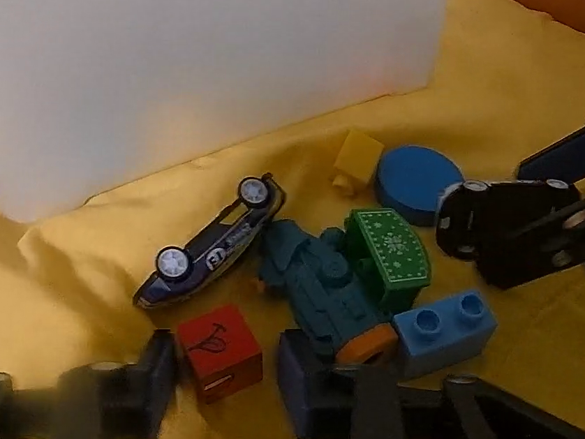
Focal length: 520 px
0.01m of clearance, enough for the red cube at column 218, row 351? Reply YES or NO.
NO

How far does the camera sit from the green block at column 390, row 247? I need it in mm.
The green block at column 390, row 247 sits about 167mm away.

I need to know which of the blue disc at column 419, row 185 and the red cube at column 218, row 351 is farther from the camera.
The more distant is the blue disc.

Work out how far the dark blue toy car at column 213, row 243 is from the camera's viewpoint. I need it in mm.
Maybe 168mm.

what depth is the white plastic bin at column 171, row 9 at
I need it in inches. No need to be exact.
Roughly 7in from the viewpoint.

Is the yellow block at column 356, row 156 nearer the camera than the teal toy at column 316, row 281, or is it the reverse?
It's the teal toy.

